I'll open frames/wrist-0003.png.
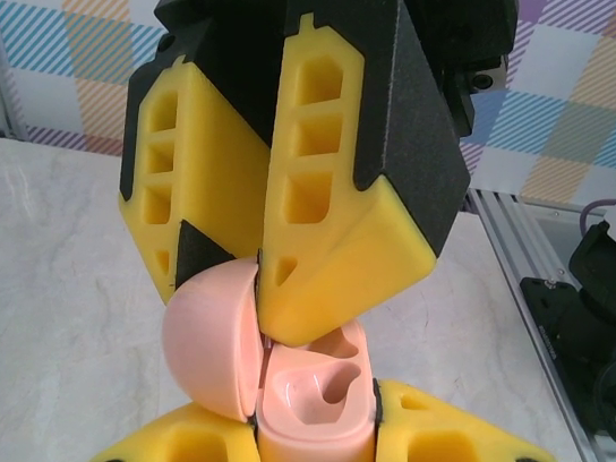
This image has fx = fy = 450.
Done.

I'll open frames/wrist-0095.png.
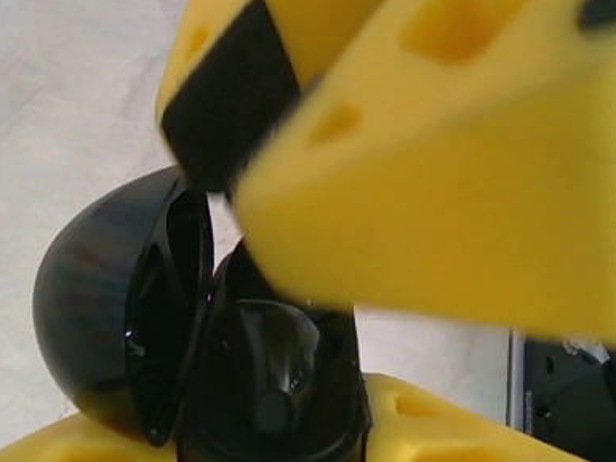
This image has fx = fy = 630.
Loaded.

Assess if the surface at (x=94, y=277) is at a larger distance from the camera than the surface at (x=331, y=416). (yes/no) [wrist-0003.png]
yes
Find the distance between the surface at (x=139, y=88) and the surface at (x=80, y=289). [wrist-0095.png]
0.437 m
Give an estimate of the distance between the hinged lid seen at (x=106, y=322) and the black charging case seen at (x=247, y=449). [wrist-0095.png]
0.019 m
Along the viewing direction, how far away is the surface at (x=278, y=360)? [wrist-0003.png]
0.081 m
